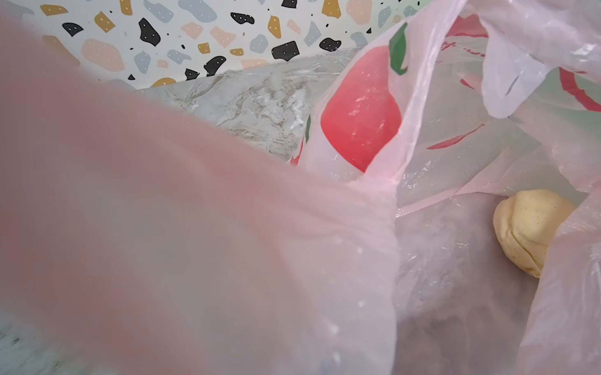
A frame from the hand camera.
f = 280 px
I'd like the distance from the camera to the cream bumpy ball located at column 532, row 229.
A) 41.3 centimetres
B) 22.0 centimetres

B) 22.0 centimetres

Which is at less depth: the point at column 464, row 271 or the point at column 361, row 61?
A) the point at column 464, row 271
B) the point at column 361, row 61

B) the point at column 361, row 61

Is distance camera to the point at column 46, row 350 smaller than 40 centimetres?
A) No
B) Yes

B) Yes

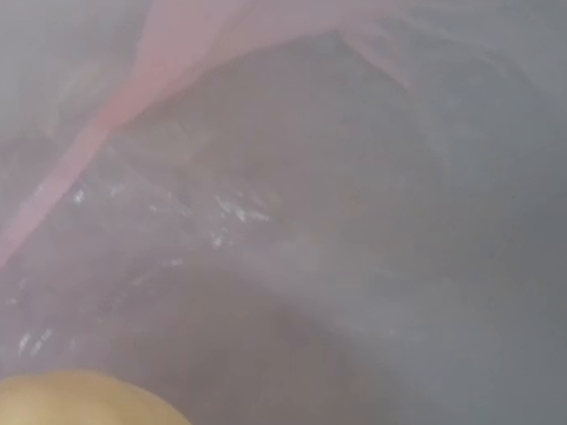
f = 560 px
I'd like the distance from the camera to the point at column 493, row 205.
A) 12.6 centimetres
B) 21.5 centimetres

B) 21.5 centimetres

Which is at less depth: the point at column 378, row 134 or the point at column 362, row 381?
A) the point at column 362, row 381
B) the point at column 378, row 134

A) the point at column 362, row 381

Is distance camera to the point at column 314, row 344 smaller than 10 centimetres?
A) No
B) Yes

A) No

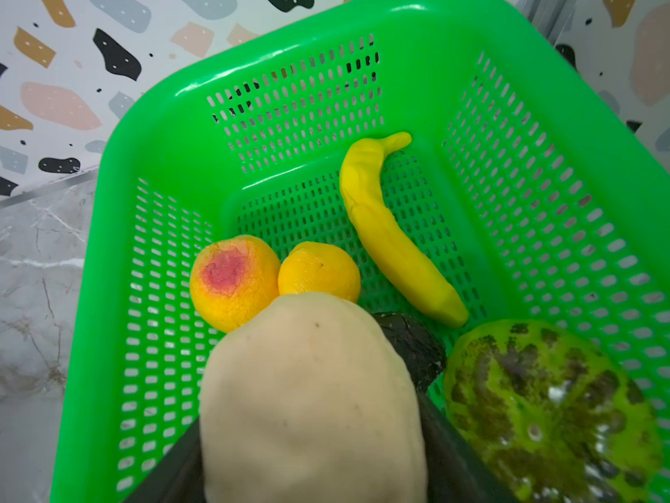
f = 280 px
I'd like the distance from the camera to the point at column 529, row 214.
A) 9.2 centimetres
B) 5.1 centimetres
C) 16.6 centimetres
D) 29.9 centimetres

C) 16.6 centimetres

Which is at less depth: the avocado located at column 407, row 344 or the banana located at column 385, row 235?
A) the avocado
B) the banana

A) the avocado

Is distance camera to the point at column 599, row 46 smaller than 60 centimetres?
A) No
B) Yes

B) Yes

